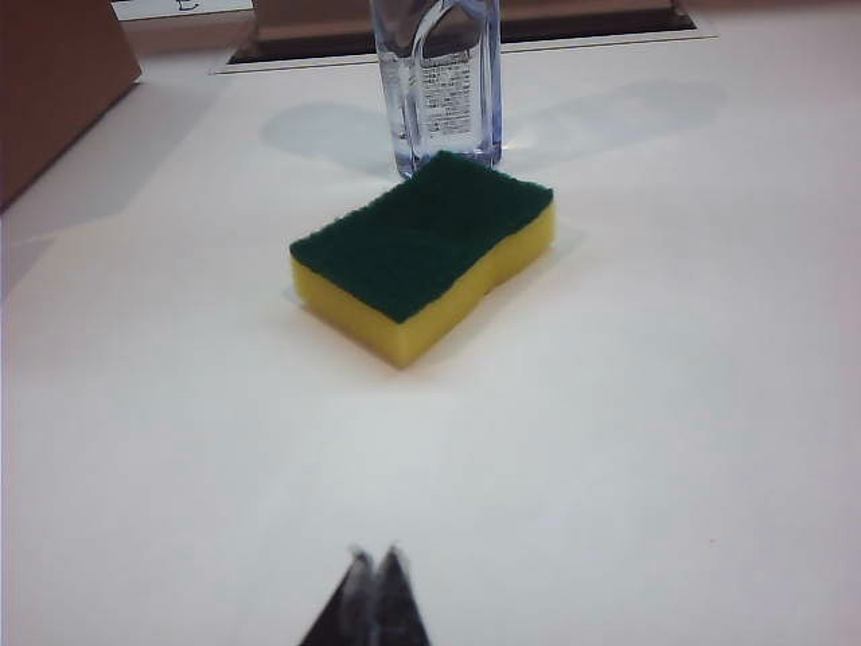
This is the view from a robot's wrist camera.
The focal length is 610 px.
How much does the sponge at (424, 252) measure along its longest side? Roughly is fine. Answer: 11 centimeters
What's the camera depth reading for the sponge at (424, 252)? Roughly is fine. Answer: 26 centimeters
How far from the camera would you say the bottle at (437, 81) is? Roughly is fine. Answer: 30 centimeters
